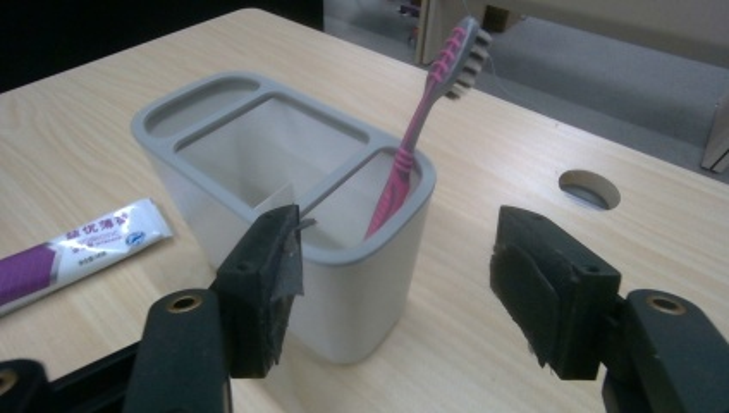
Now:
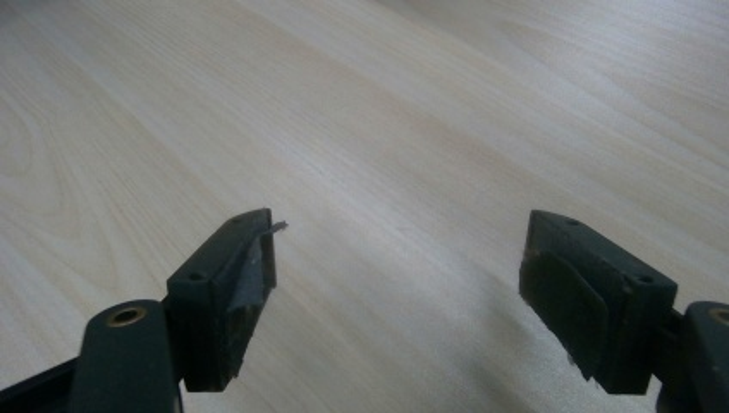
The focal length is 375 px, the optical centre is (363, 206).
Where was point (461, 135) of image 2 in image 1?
out of view
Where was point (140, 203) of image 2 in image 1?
out of view
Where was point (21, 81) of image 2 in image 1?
out of view
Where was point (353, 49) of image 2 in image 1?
out of view
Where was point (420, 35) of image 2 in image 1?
out of view
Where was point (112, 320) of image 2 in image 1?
on the gripper
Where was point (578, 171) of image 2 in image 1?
out of view
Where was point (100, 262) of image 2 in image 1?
out of view
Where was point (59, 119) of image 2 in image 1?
out of view
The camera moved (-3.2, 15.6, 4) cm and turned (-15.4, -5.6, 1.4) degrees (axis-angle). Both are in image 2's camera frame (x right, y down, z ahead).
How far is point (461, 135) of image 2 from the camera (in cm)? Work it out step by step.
Match in image 1: out of view, so can't triangulate
Depth by eye ≈ 15.2 cm
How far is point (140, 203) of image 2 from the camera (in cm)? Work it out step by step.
Match in image 1: out of view, so can't triangulate
Depth by eye ≈ 14.9 cm
